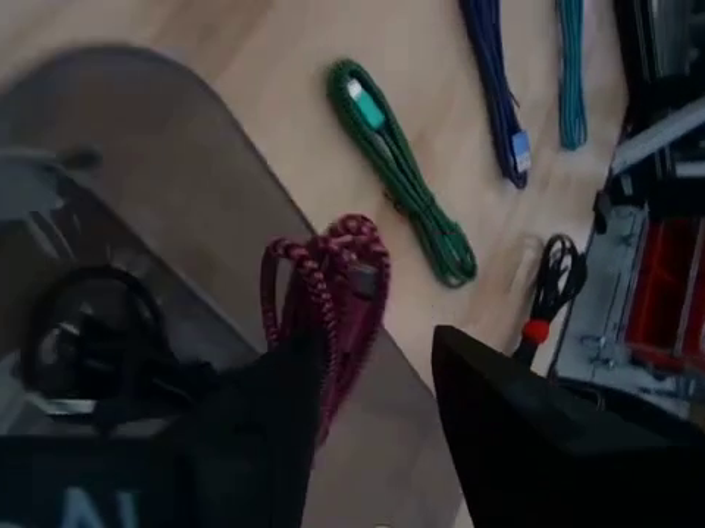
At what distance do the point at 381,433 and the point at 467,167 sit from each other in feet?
0.615

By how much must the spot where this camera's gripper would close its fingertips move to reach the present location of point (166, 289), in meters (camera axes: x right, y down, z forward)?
(-0.077, -0.010, 0.067)

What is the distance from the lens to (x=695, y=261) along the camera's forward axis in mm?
3376

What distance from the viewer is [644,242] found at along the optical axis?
3633 mm

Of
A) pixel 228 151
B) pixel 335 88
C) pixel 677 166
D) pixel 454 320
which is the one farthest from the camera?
pixel 677 166

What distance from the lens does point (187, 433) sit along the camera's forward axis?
5.9cm

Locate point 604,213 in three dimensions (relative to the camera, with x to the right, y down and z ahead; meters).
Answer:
(0.304, -0.061, 0.579)

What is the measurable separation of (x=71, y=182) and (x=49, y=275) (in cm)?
3.0

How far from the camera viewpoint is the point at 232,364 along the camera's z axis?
20.2 centimetres

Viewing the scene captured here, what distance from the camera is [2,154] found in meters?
0.134

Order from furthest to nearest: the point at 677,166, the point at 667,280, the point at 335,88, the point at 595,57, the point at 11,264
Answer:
the point at 667,280 > the point at 677,166 > the point at 595,57 > the point at 335,88 > the point at 11,264

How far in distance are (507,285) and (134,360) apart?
31.5cm

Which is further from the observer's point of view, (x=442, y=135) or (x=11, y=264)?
(x=442, y=135)

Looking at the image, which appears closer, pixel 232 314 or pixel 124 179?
pixel 124 179

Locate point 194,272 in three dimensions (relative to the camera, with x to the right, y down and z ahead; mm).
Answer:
(-62, 3, 185)

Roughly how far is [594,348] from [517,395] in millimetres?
4115

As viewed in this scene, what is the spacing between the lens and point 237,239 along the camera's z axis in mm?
198

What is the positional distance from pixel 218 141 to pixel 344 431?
16.8 cm

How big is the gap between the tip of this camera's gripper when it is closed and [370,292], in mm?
20

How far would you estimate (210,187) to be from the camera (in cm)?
18.6

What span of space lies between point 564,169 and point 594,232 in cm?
13.5

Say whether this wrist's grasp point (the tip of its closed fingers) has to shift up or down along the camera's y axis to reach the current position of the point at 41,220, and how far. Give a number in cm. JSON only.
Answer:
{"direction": "up", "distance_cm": 3.4}

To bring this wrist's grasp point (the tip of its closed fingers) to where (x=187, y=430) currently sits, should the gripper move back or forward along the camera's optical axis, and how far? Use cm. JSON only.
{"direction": "back", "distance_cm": 5.0}

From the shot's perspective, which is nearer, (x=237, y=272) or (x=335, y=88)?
(x=237, y=272)

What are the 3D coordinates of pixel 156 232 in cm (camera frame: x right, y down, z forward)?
(-7.1, -1.1, 17.1)

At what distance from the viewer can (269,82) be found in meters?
0.202

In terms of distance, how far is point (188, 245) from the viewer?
18.1 cm
